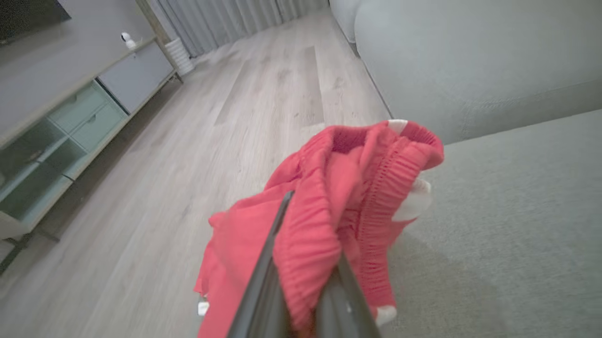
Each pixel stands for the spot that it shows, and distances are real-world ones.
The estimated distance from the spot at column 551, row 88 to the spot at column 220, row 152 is 1.25m.
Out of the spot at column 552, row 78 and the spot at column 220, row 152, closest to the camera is the spot at column 552, row 78.
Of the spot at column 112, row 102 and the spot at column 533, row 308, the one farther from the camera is the spot at column 112, row 102.
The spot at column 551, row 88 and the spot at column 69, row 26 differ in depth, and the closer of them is the spot at column 551, row 88.
